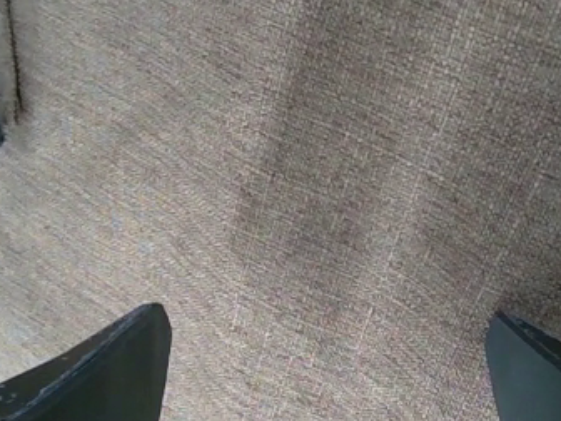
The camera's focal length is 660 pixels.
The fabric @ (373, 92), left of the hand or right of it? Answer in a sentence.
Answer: The side of the gripper that the fabric @ (373, 92) is on is the right.
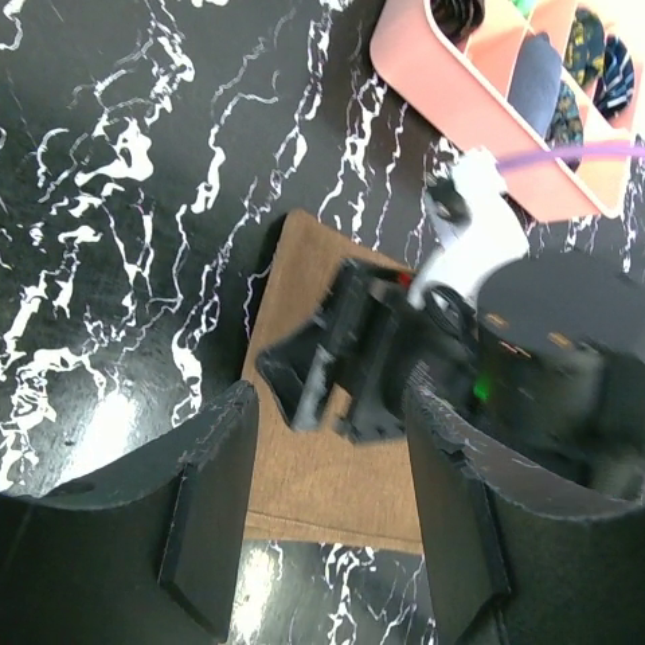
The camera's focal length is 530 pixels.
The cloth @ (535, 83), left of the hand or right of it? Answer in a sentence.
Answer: The side of the gripper that the cloth @ (535, 83) is on is the right.
